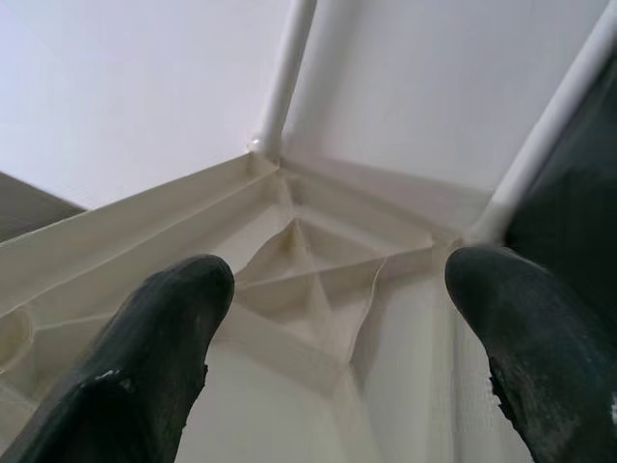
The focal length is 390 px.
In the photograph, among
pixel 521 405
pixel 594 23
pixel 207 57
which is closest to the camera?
pixel 521 405

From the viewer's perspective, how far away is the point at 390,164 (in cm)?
55.8

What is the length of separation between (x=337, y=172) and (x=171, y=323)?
1.741ft

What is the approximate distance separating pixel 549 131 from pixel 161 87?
53.2 cm

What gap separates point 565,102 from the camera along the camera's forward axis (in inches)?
18.26

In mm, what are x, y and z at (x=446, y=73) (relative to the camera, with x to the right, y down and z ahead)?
(180, -196, 503)

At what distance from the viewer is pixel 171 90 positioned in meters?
0.56

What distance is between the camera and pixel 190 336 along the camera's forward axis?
7.5 cm

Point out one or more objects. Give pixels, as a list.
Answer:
- tabletop (309, 289)

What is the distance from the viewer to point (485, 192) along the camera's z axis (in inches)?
20.60

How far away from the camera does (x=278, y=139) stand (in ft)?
1.86

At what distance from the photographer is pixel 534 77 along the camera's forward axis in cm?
46.8

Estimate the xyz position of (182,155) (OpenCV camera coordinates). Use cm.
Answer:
(-19.0, -10.4, 58.6)

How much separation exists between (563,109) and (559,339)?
50.9 cm

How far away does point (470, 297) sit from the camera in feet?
0.29

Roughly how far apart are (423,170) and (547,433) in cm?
50.5

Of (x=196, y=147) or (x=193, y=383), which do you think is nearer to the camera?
(x=193, y=383)

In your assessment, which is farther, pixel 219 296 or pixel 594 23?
pixel 594 23
